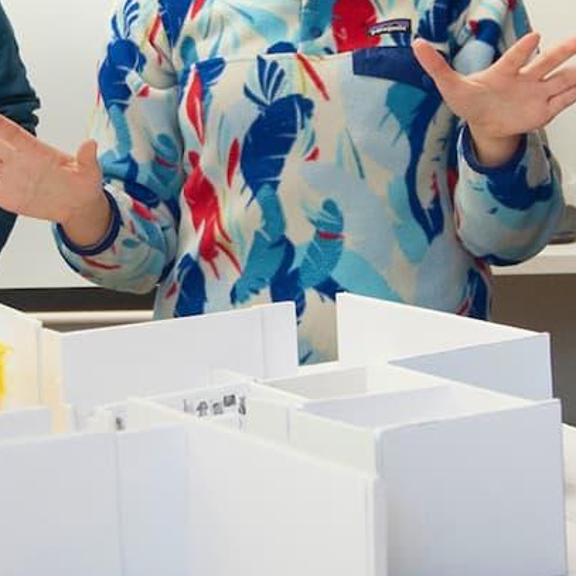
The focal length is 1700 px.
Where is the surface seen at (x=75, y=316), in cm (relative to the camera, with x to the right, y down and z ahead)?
(-40, 5, 325)

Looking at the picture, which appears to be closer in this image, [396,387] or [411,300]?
[396,387]

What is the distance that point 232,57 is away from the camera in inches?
77.4

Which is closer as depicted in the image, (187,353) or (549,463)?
(549,463)

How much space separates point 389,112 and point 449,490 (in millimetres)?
887

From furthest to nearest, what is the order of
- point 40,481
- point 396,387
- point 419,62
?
1. point 419,62
2. point 396,387
3. point 40,481

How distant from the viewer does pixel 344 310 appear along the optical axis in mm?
1605

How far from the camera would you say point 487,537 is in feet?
3.75

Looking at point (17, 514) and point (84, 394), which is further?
point (84, 394)

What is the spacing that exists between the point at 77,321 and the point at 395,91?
1427 mm

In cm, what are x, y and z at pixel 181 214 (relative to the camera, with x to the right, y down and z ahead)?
(-13, -9, 203)

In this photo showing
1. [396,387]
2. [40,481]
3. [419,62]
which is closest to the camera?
[40,481]

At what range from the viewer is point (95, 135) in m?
2.04

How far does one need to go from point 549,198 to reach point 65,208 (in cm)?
55

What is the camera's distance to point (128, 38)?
203 cm

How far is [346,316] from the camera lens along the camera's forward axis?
1.60 m

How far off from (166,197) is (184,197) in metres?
0.03

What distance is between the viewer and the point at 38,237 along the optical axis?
329 cm

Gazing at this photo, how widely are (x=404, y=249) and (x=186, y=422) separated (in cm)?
83

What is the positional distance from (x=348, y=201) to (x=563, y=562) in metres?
0.83

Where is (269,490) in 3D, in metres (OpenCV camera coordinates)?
(-0.01, 0.13, 1.07)

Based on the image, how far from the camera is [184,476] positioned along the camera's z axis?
3.82 feet

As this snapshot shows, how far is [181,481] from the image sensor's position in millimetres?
1165
